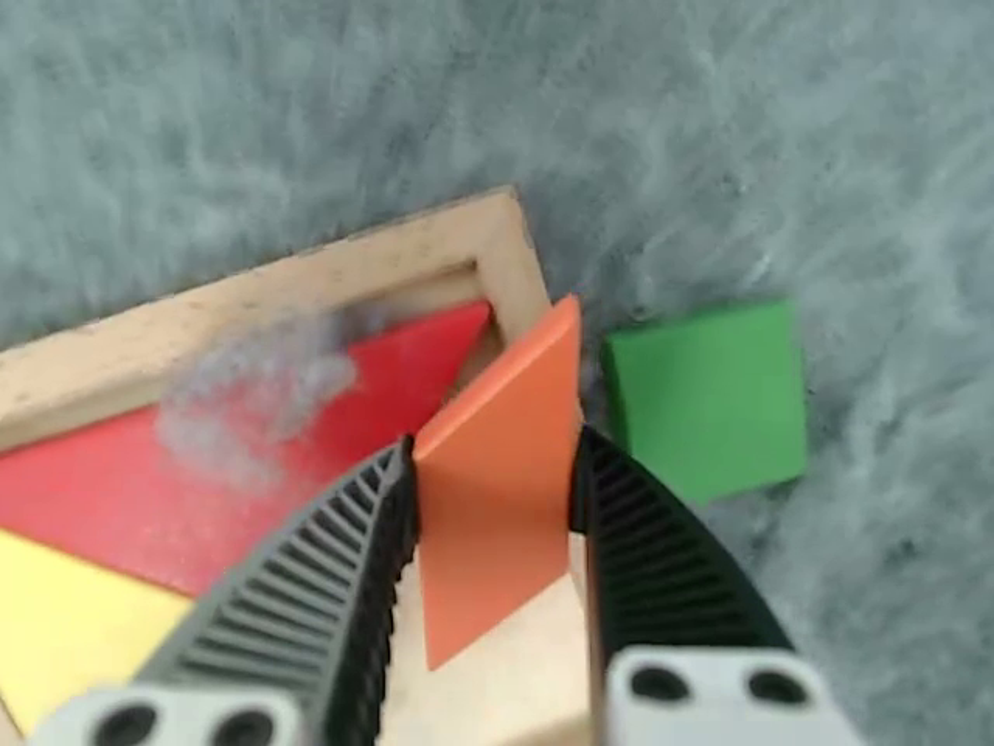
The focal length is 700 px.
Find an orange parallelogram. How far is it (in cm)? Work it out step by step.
Position in the image: (471, 490)
Edge pixels: (418, 481), (568, 484)
Apparent size = sqrt((568 - 418)**2 + (484 - 481)**2) = 150 px
Real size ~ 2.5 cm
Distance = focal length * real size / apparent size = 700 * 2.5 / 150 = 11.7 cm
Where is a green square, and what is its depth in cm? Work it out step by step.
Position in the image: (705, 389)
Edge pixels: (612, 427), (802, 388)
Apparent size = sqrt((802 - 612)**2 + (427 - 388)**2) = 194 px
Real size ~ 3.4 cm
Distance = focal length * real size / apparent size = 700 * 3.4 / 194 = 12.3 cm
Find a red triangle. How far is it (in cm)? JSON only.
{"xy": [98, 493], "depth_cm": 11.5}
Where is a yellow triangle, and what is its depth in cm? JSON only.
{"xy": [81, 625], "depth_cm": 11.9}
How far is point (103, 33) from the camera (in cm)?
10.9
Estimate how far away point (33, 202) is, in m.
0.114
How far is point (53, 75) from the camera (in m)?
0.110
